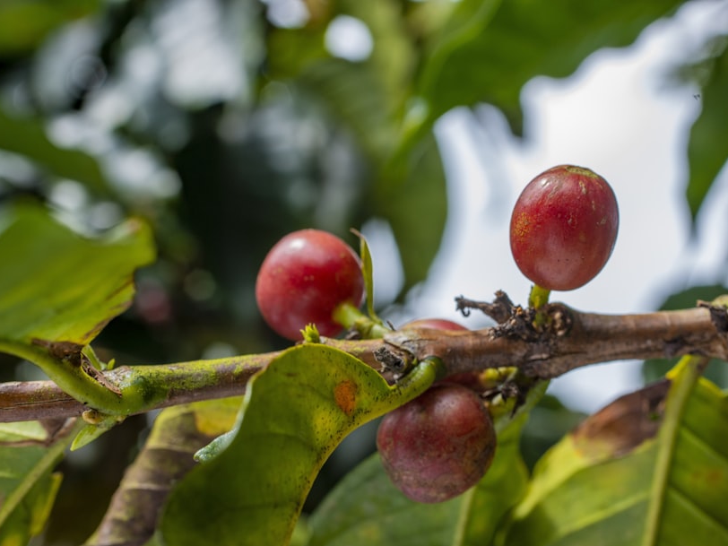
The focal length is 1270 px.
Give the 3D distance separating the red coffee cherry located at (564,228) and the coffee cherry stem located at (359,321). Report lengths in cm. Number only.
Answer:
3.3
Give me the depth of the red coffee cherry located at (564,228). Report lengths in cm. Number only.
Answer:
15.3
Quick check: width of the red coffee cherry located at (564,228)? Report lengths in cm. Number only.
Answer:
1.3
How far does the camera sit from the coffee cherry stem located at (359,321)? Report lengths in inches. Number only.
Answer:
6.8
